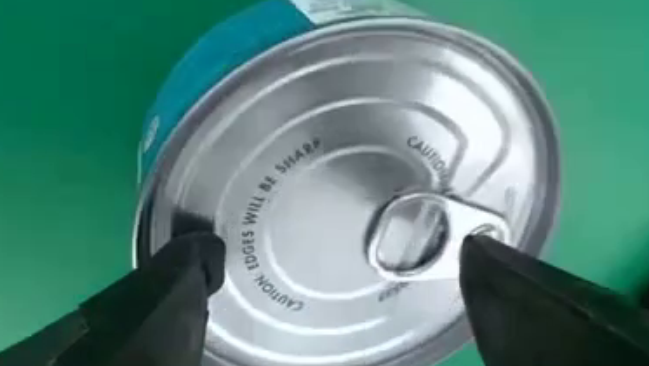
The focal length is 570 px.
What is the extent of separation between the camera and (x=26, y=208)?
12.1 cm

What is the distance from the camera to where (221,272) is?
0.365ft

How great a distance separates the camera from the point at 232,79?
98 mm

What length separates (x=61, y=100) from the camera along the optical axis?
114 millimetres

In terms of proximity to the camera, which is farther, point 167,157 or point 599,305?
point 167,157

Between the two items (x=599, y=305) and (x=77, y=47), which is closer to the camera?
(x=599, y=305)

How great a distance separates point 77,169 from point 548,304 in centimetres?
9.6

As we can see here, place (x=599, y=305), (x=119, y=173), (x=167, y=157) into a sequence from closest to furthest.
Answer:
(x=599, y=305), (x=167, y=157), (x=119, y=173)

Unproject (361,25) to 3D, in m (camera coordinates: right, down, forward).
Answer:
(0.006, -0.028, 0.100)

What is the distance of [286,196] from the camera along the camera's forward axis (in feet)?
0.366

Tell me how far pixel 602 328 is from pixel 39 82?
107 millimetres

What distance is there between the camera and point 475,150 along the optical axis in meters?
0.121

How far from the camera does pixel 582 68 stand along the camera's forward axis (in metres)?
0.146

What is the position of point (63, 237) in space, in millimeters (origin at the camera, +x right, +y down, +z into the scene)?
(-60, 13, 127)

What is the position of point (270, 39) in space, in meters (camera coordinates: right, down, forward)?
(-0.010, -0.026, 0.100)

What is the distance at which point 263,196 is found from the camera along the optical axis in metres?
0.110

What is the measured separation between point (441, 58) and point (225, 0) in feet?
0.147

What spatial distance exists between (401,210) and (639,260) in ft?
0.353

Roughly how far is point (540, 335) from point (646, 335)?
0.017 m

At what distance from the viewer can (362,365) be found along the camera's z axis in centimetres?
13.9

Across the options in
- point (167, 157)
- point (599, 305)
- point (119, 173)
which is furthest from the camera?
point (119, 173)

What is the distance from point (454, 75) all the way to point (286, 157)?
3.6 cm

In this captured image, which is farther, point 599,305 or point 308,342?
point 308,342
